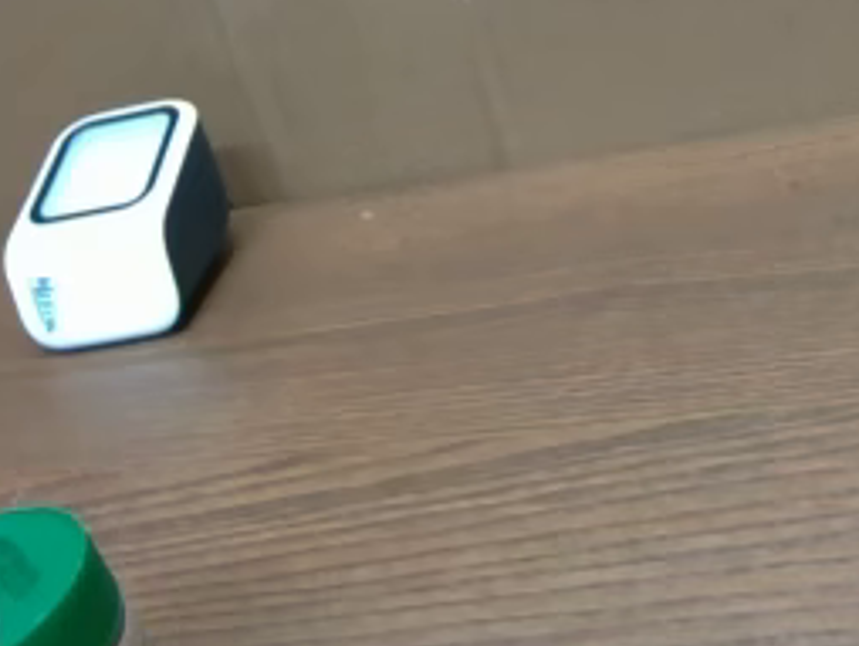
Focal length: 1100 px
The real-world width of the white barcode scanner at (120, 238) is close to 11.3 centimetres.
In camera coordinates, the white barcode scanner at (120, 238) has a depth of 55.0 centimetres.
